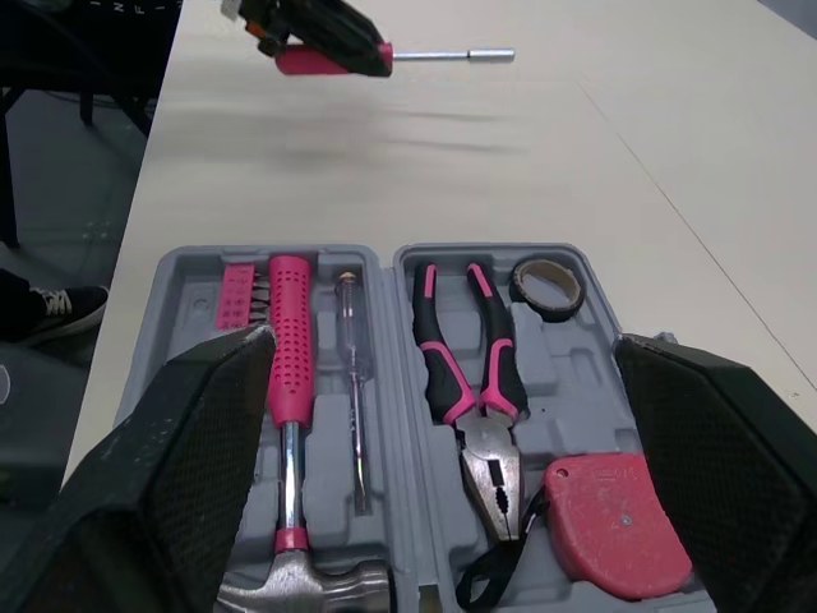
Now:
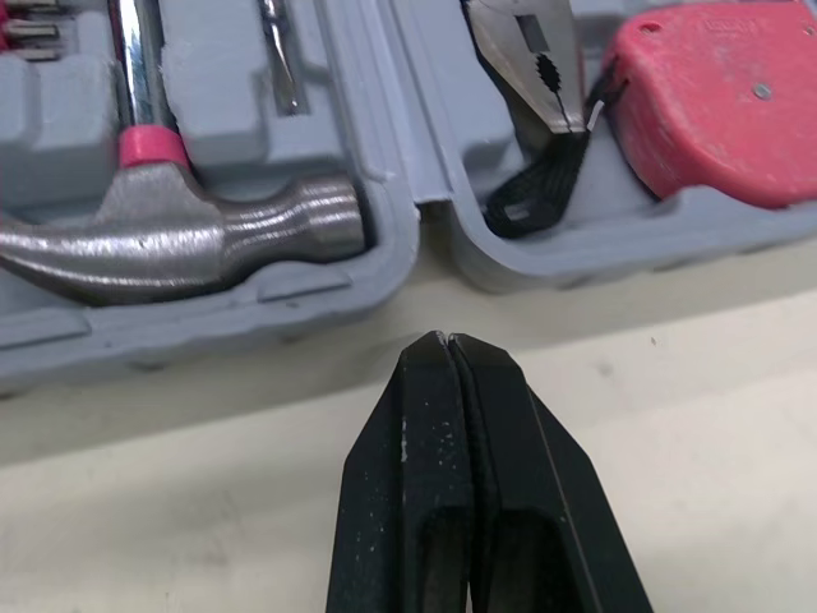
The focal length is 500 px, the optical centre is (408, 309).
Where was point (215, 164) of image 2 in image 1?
[322, 547]
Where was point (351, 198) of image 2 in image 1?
[386, 581]
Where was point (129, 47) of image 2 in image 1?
[288, 481]
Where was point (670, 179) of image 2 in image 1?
[572, 571]
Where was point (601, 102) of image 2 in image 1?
[535, 514]
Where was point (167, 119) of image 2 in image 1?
[301, 521]
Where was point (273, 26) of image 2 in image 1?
[359, 459]
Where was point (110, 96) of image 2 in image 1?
[277, 507]
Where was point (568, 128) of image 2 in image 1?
[509, 537]
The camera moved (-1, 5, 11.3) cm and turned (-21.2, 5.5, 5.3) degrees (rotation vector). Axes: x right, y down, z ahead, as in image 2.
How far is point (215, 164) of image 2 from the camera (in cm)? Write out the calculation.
Same point in image 1: (322, 547)
Lens distortion: small
Corrected for the turn = (322, 547) rotated by (21.2, -5.5, -5.3) degrees = (295, 357)
Shift in y = 357 − 164 = 193 px
Pixels from centre = 357 − 309 = 48 px
Depth = (focal length × move down − pixels from centre × move ahead) ÷ shift = (500 × 5 − 48 × 11.3) ÷ 193 = (2500 − 542.4) ÷ 193 = 1957.6 ÷ 193 = 10.1 cm
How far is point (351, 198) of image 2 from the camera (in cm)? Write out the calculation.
Same point in image 1: (386, 581)
Lens distortion: small
Corrected for the turn = (386, 581) rotated by (21.2, -5.5, -5.3) degrees = (357, 377)
Shift in y = 377 − 198 = 179 px
Pixels from centre = 377 − 309 = 68 px
Depth = (focal length × move down − pixels from centre × move ahead) ÷ shift = (500 × 5 − 68 × 11.3) ÷ 179 = (2500 − 768.4) ÷ 179 = 1731.6 ÷ 179 = 9.7 cm
